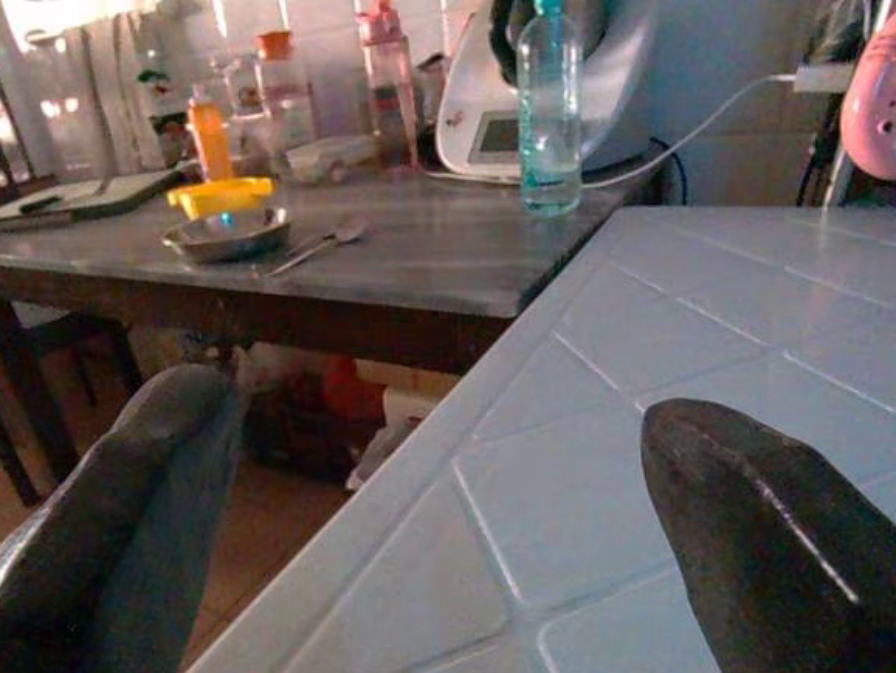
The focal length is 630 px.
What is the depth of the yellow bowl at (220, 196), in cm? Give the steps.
Physical span ~ 13.2 cm
Edge pixels: (173, 206), (272, 187)
Apparent span = sqrt((272 - 173)**2 + (206 - 187)**2) = 101 px
Depth = focal length * physical span / apparent span = 630 * 13.2 / 101 = 82.3 cm
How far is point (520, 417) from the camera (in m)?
0.325
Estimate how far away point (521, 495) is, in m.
0.267
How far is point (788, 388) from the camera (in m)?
0.321
